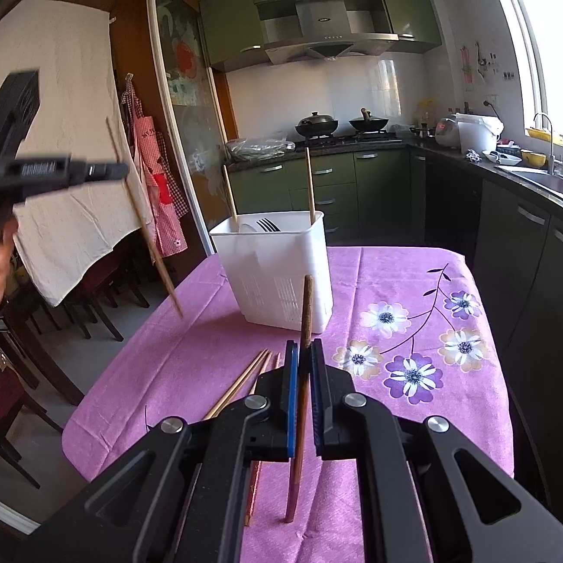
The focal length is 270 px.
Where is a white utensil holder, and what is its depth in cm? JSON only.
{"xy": [278, 277], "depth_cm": 33.1}
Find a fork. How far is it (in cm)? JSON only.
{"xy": [268, 224], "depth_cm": 35.0}
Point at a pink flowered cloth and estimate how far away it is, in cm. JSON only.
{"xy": [410, 329], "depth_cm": 34.4}
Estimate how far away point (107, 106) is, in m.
0.862
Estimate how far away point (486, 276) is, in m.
0.944
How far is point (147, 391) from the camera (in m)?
0.324
